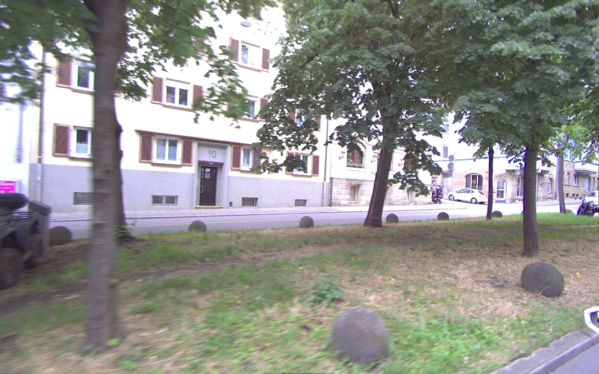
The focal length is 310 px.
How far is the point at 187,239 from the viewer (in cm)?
628

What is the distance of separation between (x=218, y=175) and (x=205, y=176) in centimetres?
73

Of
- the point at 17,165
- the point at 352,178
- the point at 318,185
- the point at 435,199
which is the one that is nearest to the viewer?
the point at 17,165

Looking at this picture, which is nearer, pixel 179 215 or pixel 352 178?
pixel 179 215

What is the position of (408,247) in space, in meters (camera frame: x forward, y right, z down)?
(6.26, 2.18, 1.15)

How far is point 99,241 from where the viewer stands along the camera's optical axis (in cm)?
620

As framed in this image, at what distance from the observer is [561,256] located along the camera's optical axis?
6170mm

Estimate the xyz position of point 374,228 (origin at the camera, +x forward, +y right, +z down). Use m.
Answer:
(8.38, 1.99, 1.04)

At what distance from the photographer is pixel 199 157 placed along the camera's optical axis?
1745 centimetres

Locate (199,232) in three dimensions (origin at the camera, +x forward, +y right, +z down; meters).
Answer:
(6.87, -2.28, 0.94)

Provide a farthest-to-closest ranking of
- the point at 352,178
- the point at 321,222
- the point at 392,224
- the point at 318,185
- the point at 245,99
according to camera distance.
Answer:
the point at 352,178
the point at 318,185
the point at 321,222
the point at 392,224
the point at 245,99

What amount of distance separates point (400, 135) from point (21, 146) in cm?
1616

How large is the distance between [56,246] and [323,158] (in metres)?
17.0

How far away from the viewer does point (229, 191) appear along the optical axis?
18.2 m

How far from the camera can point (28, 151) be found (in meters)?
13.5

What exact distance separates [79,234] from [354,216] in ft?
35.3

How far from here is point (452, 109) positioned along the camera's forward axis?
4.62m

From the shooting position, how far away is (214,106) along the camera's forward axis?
326 centimetres

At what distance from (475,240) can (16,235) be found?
8867 mm

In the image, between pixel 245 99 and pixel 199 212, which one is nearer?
pixel 245 99

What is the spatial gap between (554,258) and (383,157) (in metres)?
4.98

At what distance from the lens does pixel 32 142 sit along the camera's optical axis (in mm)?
13628

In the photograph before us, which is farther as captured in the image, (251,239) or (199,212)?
(199,212)
